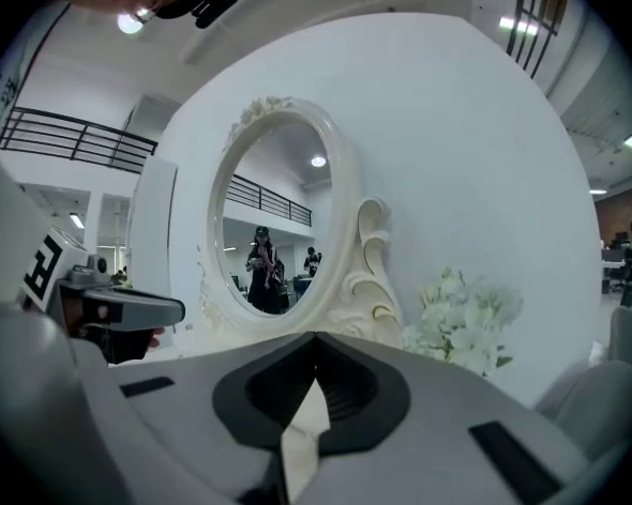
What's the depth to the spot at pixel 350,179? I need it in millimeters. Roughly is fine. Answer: approx. 265 millimeters
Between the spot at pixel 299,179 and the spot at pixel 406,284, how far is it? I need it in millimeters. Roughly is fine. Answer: approx. 326 millimeters
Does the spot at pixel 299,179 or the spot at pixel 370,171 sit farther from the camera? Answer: the spot at pixel 299,179
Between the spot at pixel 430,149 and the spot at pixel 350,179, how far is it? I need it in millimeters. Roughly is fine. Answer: approx. 170 millimeters
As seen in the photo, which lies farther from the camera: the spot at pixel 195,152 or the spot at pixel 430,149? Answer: the spot at pixel 195,152
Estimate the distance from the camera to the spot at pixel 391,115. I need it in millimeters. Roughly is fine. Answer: approx. 266 millimeters
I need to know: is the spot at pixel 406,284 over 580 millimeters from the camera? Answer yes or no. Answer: no
